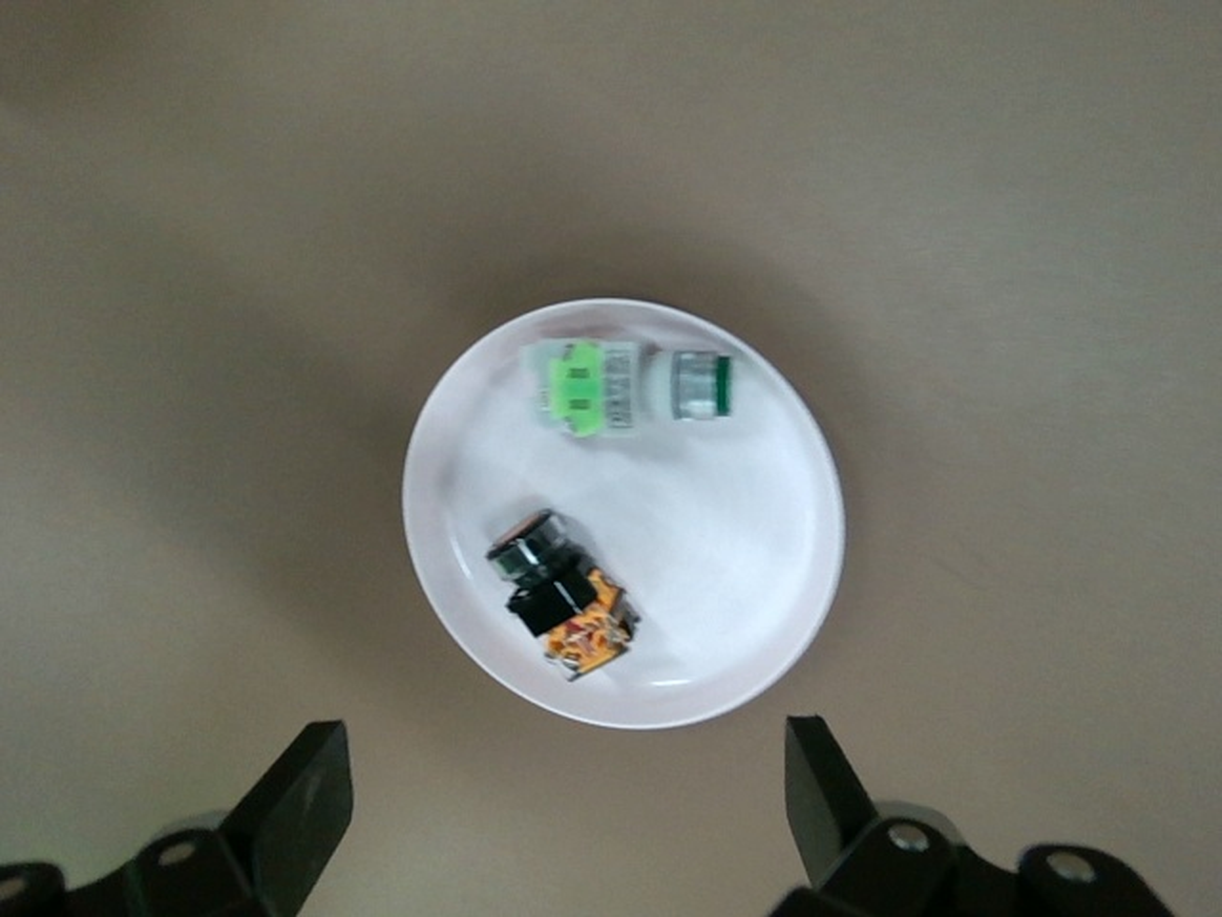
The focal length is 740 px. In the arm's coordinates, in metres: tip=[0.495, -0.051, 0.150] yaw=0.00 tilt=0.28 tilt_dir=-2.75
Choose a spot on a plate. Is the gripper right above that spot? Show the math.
Plate: pixel (715, 516)
Going straight down, the gripper lands at: (682, 523)
Offset right in the image ≈ 0.014 m
Offset up in the image ≈ 0.004 m
Image right, in the arm's axes = (cos(yaw), sin(yaw)) = (cos(0.00), sin(0.00)) = (1.000, 0.000)
Image up, in the arm's axes = (-sin(yaw), cos(yaw)) = (0.000, 1.000)
Move = offset right × image right + offset up × image up = 0.014 × (1.000, 0.000) + 0.004 × (0.000, 1.000) = (0.014, 0.004) m
Target = tip + move = (0.495, -0.051) + (0.014, 0.004) = (0.509, -0.047) m
Length of the move = √(0.014² + 0.004²) = 0.015 m
Lined up (within 0.02 m)? 0.015 < 0.02, so yes
